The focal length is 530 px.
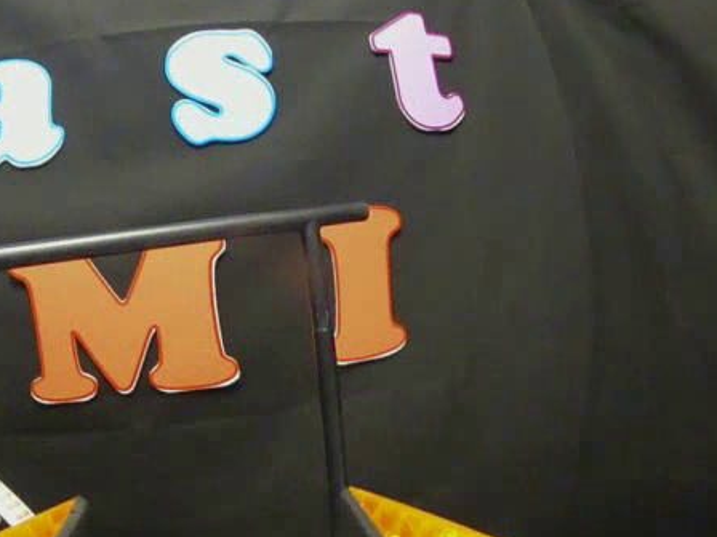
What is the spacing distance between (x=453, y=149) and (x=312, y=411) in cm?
69.2

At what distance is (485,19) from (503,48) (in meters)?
0.096

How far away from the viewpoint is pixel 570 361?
1228mm

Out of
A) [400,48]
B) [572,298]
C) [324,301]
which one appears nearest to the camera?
[324,301]

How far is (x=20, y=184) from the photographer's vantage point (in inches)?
30.66

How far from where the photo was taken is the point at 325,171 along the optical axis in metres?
0.994

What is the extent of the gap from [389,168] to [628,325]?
75.9 cm

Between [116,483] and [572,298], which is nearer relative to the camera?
[116,483]

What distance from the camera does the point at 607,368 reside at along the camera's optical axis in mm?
1227

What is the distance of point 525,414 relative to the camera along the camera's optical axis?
118.5 centimetres

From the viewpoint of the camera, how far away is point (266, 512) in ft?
3.137

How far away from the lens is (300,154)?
0.975m

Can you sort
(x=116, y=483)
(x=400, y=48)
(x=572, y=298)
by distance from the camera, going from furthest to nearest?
(x=572, y=298), (x=400, y=48), (x=116, y=483)

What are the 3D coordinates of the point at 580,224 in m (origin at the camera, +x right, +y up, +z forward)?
(0.584, 0.120, 1.237)

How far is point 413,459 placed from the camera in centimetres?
107.9

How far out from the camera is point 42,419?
0.794 m

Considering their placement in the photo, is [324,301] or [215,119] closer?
[324,301]

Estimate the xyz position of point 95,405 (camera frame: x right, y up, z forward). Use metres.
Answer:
(-0.474, -0.298, 0.827)

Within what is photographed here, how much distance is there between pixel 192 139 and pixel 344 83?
0.348m

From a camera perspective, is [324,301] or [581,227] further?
[581,227]

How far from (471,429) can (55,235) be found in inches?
39.79

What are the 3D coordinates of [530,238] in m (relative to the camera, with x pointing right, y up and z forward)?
(0.416, 0.075, 1.176)

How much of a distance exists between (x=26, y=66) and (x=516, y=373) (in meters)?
1.305
